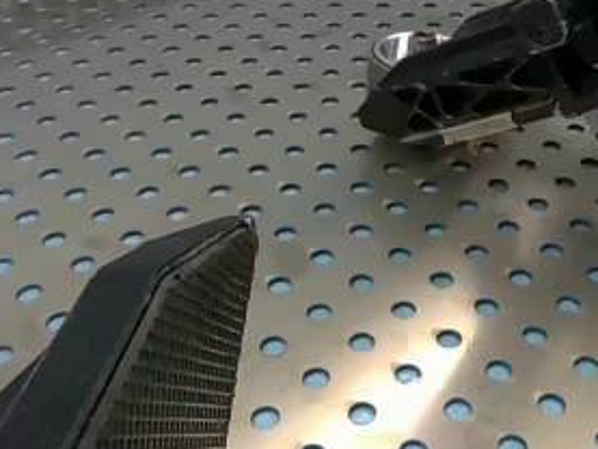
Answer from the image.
i need the depth for point (378, 63)
Use a full sentence. Answer: In camera coordinates, point (378, 63) has a depth of 27 centimeters.
So how much further back is point (165, 39) than point (527, 406), then? Use a full sentence. Answer: The distance from the camera to point (165, 39) exceeds that to point (527, 406) by 15 centimeters.
Need depth of point (370, 39) from the camera. Use a full sentence. Answer: Point (370, 39) lies at roughly 33 centimeters from the camera.
Camera-to-point (154, 298) range? Use a full sentence. Answer: The image puts point (154, 298) at a depth of 8 centimeters.
Note to self: check how much farther point (316, 212) is from the camera than point (476, 430). Use a full sentence. Answer: Point (316, 212) is farther from the camera than point (476, 430) by 6 centimeters.
How far does point (316, 212) sit from point (378, 63)? Use a full sentence. Answer: Point (378, 63) and point (316, 212) sit about 6 centimeters from each other.
How far are point (154, 298) and point (527, 406) from each other? Use a full sentence. Answer: Measured point to point, point (154, 298) and point (527, 406) are 12 centimeters apart.
Find the distance between point (165, 39) and point (370, 39). Use a full sentence. Answer: The distance of point (165, 39) from point (370, 39) is about 8 centimeters.
